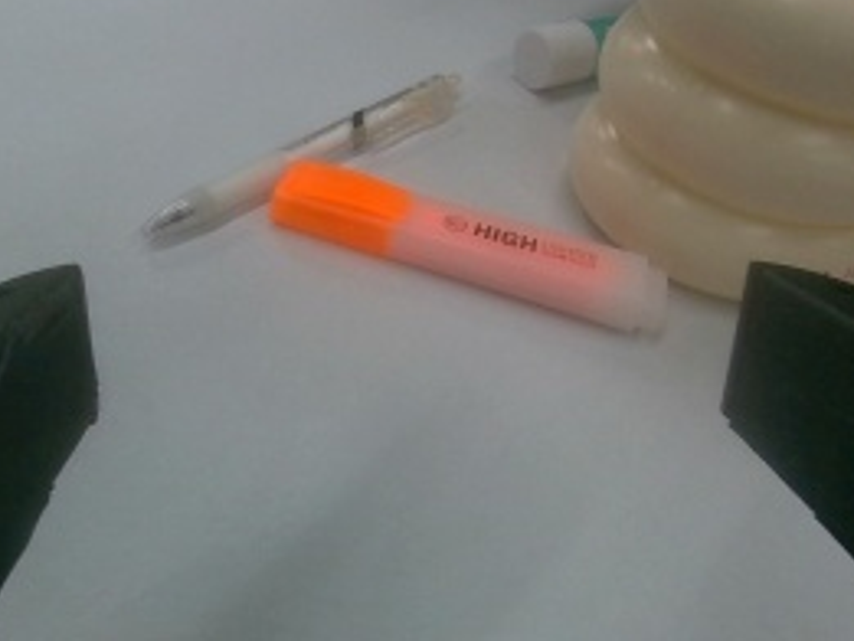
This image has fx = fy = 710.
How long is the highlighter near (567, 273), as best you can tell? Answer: 11.9cm
